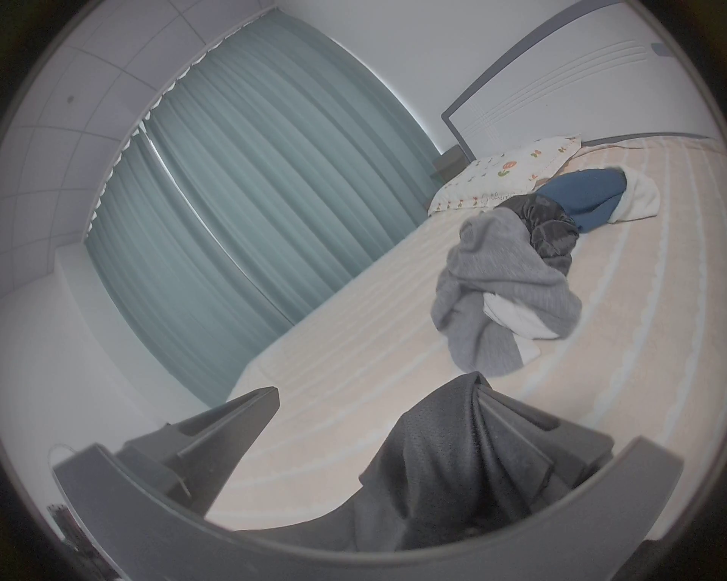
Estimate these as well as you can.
**Question:** What's the depth of point (391, 387) in this frame?
**Answer:** In camera coordinates, point (391, 387) has a depth of 0.30 m.

**Question:** As seen in the photo, which lies farther from the camera: point (477, 156) or point (341, 214)?
**Answer:** Of the pair point (477, 156) and point (341, 214), the one farther out is point (341, 214).

**Question:** Estimate the camera's range to point (213, 301).
**Answer:** In this image, the depth of point (213, 301) is roughly 1.37 m.

**Question:** Taking depth into account, what's the distance between point (213, 301) and point (361, 239)?
**Answer:** Measured in 3D, the distance from point (213, 301) to point (361, 239) is 1.29 m.

**Question:** i need the depth for point (481, 250)
**Answer:** Relative to the camera, point (481, 250) sits at a depth of 0.25 m.

